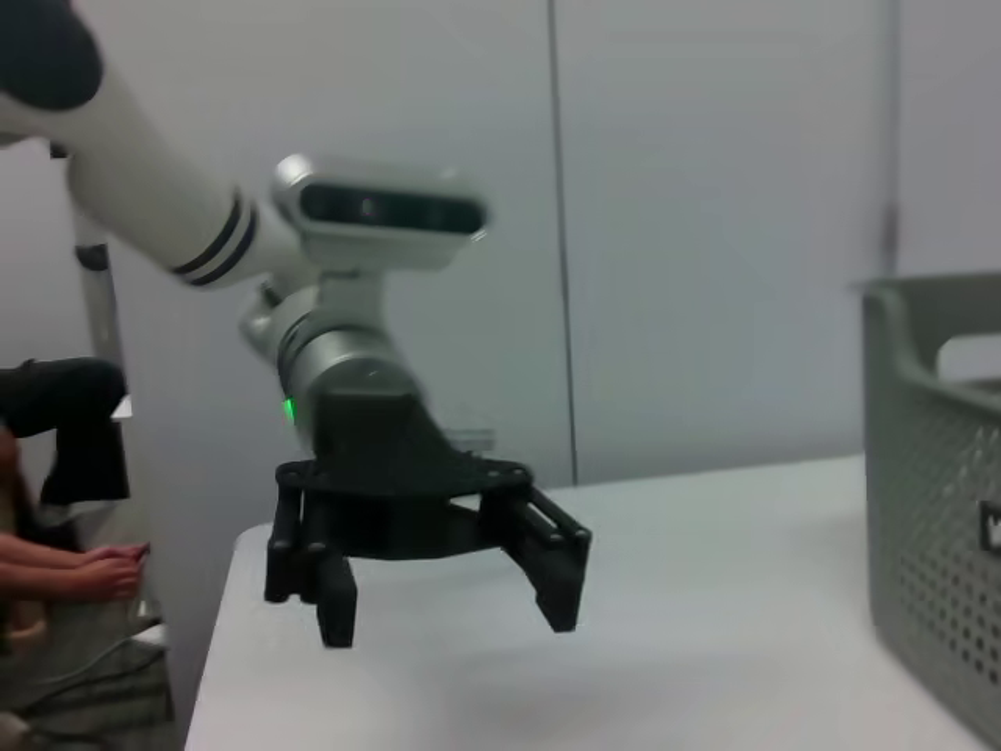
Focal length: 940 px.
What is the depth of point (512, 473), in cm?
42.1
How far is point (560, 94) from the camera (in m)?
0.837
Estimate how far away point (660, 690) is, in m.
0.491
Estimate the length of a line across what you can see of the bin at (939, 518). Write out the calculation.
Actual size ~ 22.1 cm
Edge pixels: (931, 276), (931, 692)
Apparent size = 692 - 276 = 416 px
